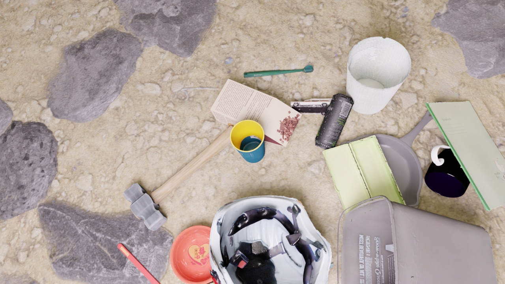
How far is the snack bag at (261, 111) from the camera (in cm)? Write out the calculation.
Opposite edges: (216, 97), (294, 129)
Physical size parallel to the image plane ~ 21.4 cm
Apparent size = sqrt((294 - 216)**2 + (129 - 97)**2) = 84 px
Focal length ~ 360 px
Depth = focal length * physical size / apparent size = 360 * 21.4 / 84 = 91.7 cm
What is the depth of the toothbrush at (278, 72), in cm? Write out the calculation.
Opposite edges: (243, 74), (313, 68)
Physical size parallel to the image plane ~ 19.0 cm
Apparent size = sqrt((313 - 243)**2 + (74 - 68)**2) = 70 px
Depth = focal length * physical size / apparent size = 360 * 19.0 / 70 = 97.7 cm
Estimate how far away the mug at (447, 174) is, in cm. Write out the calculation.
Opposite edges: (447, 145), (447, 197)
Physical size parallel to the image plane ~ 11.3 cm
Apparent size = 197 - 145 = 52 px
Depth = focal length * physical size / apparent size = 360 * 11.3 / 52 = 78.2 cm
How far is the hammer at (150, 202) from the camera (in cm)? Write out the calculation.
Opposite edges: (123, 194), (232, 128)
Physical size parallel to the image plane ~ 31.8 cm
Apparent size = sqrt((232 - 123)**2 + (194 - 128)**2) = 127 px
Depth = focal length * physical size / apparent size = 360 * 31.8 / 127 = 90.1 cm
